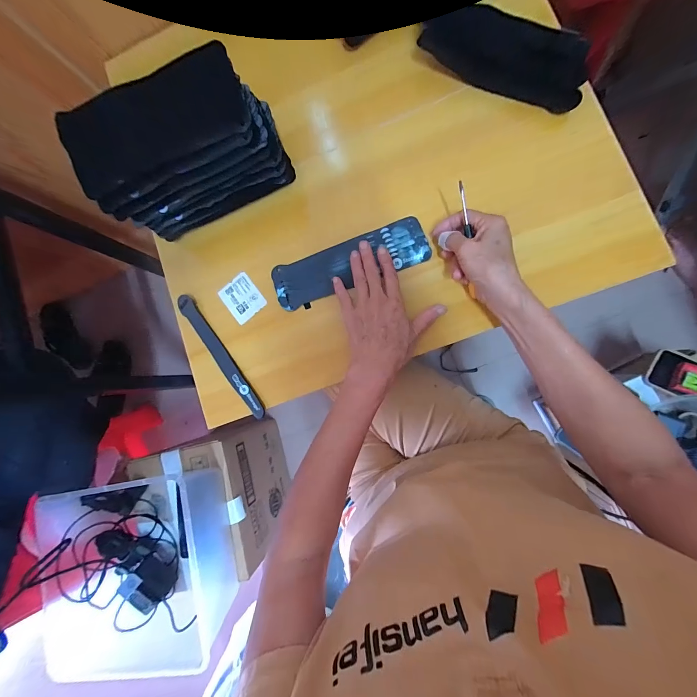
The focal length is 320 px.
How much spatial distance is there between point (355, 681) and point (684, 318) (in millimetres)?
1052

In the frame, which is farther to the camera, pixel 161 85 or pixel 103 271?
pixel 103 271

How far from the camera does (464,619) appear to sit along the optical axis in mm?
186

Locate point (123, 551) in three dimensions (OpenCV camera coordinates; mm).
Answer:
(-451, 406, 635)

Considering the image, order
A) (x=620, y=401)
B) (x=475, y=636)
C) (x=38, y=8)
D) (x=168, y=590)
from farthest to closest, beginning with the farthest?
1. (x=168, y=590)
2. (x=38, y=8)
3. (x=620, y=401)
4. (x=475, y=636)

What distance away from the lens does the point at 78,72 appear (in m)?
0.502

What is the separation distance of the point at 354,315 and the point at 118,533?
0.691m

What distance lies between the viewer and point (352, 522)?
443 millimetres

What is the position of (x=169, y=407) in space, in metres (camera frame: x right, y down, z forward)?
(-0.601, 0.197, 1.062)

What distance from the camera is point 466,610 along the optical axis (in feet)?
0.621

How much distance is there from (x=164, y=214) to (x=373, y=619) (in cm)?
47.1

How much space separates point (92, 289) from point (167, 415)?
1.550 feet

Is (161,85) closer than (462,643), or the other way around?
(462,643)

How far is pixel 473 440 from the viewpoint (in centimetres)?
42.9

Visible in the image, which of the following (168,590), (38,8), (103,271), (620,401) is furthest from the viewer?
(103,271)

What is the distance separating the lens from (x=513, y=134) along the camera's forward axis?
0.434m

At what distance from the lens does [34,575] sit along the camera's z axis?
20.75 inches

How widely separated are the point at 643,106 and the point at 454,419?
0.937 meters

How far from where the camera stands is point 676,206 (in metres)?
0.719

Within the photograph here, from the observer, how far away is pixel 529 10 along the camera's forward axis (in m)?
0.387

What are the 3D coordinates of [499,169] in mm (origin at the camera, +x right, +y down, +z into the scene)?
(217, -257, 453)

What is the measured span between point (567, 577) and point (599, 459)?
0.513 ft
